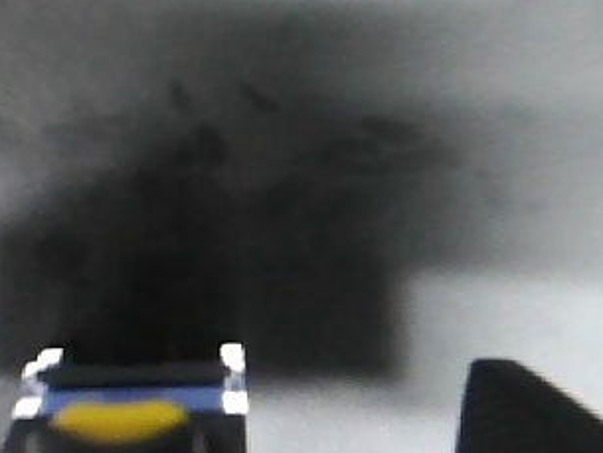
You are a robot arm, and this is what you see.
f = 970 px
Q: i need the depth for point [594, 388]
A: approximately 6in
Q: What depth would a depth sensor at the camera report for point [327, 446]?
A: approximately 6in
Q: Estimate how far from the lens point [121, 149] is.
A: approximately 6in
Q: Does point [299, 181] fall at a range of less than 8.7in from the camera?
A: yes
Q: How far is point [307, 297] from me, looking through this camera?
A: approximately 6in
